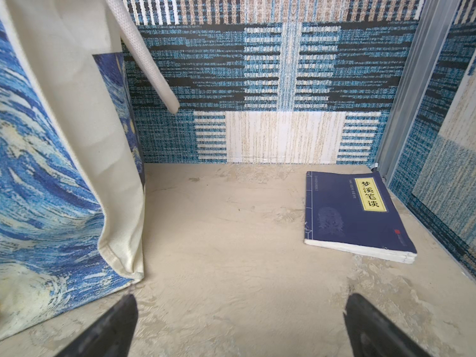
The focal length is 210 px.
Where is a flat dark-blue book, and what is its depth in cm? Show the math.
Location: (357, 214)
Endpoints: (305, 213), (399, 216)
Size in pixels = √((399 − 305)² + (216 − 213)²) = 94 px
True size ≈ 13.0 cm
Depth = focal length × true size ÷ size in pixels = 210 × 13.0 ÷ 94 = 29.0 cm
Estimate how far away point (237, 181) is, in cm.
42.2
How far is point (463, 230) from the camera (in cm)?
31.2
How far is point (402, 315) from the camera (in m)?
0.21
